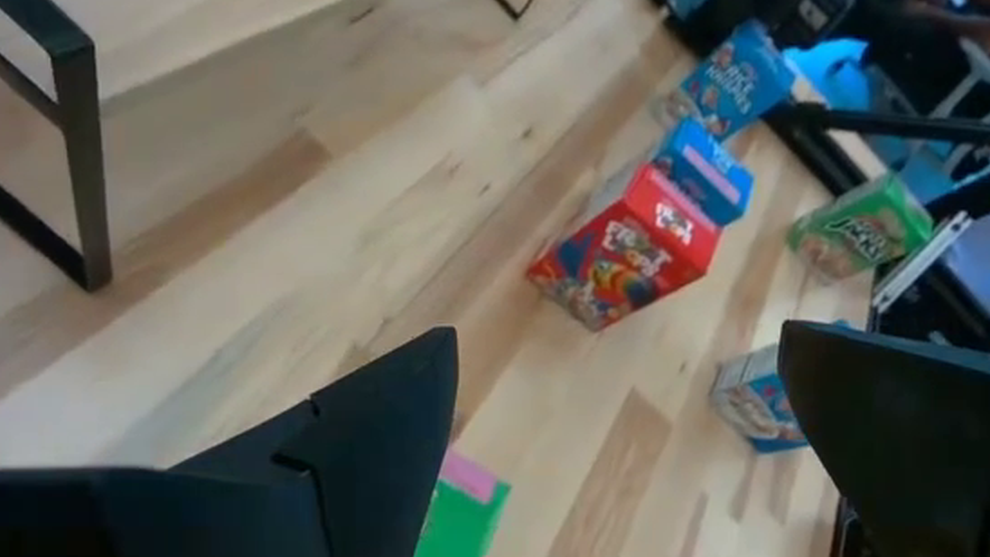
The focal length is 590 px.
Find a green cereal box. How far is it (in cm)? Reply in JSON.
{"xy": [857, 234], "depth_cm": 62.1}
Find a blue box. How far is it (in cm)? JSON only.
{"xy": [696, 163], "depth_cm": 40.7}
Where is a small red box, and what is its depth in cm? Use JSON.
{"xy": [636, 252], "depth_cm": 37.3}
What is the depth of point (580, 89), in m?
0.574
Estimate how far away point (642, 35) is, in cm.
68.2
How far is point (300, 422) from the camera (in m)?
0.068
